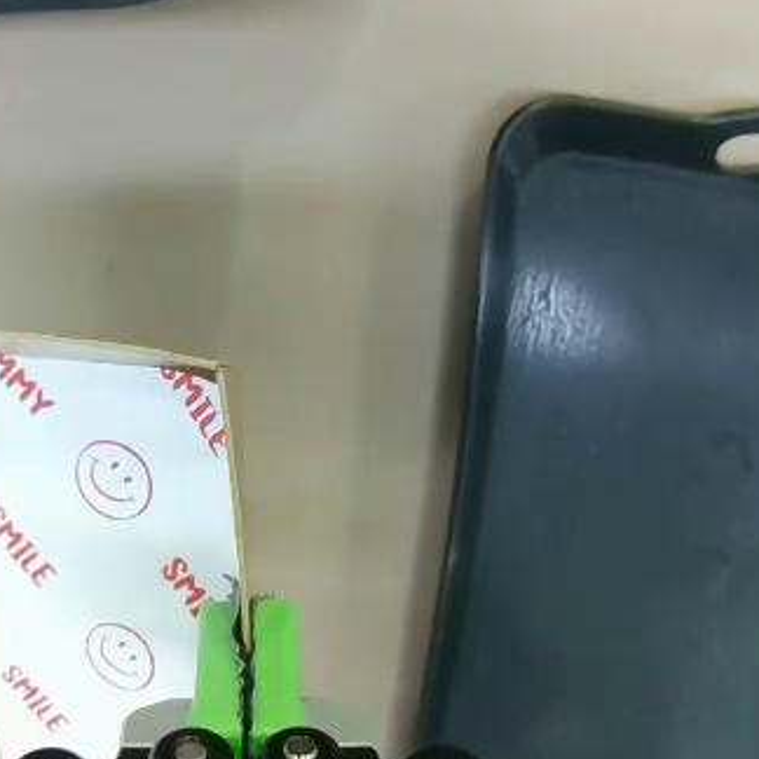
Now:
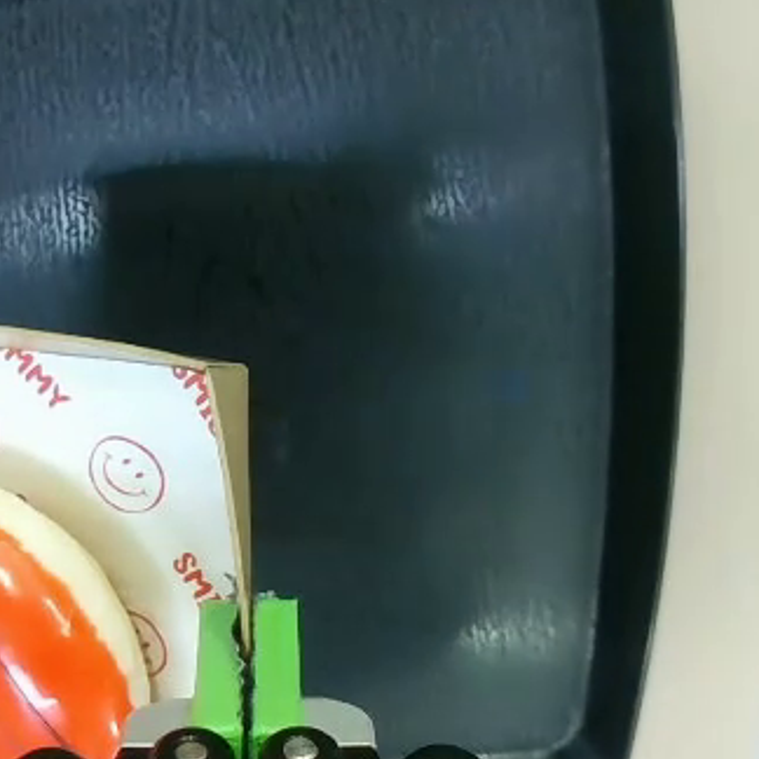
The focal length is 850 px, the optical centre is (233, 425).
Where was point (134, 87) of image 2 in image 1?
[700, 281]
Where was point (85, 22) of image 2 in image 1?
[677, 214]
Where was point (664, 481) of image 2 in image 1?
out of view
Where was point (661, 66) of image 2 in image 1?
out of view
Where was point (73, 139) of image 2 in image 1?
[645, 309]
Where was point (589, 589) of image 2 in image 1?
out of view
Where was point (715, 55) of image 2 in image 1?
out of view
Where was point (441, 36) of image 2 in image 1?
out of view
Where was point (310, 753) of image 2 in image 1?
on the gripper
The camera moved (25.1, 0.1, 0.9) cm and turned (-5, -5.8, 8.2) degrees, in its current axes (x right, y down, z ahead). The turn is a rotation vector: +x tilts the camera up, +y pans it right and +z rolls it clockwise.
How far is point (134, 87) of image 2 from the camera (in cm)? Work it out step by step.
Match in image 1: (700, 281)
Lens distortion: too large to triangulate
Estimated depth ≈ 28.1 cm
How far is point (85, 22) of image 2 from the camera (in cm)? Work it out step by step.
Match in image 1: (677, 214)
Lens distortion: too large to triangulate
Estimated depth ≈ 27.4 cm
